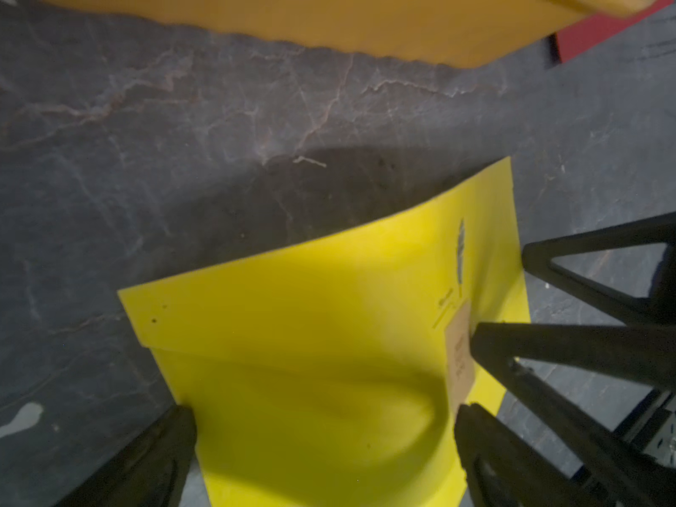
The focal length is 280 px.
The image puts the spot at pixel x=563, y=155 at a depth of 20.6 cm.
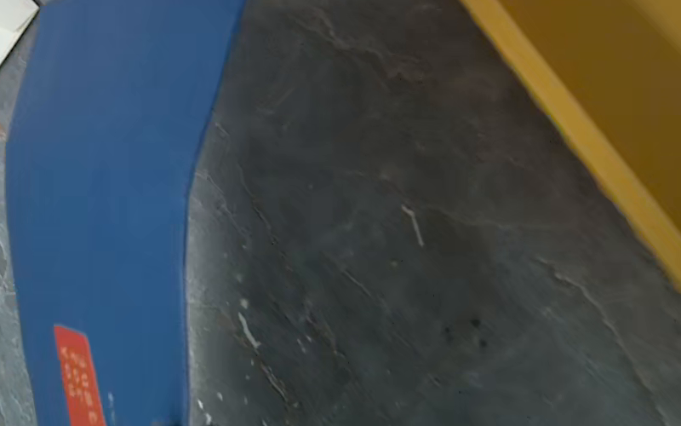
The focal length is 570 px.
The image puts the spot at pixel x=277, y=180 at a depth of 22.8 cm.
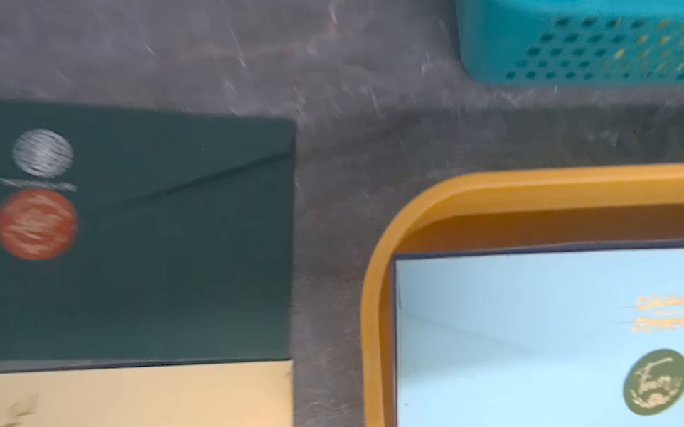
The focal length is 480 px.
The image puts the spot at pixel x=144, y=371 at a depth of 21.3 cm.
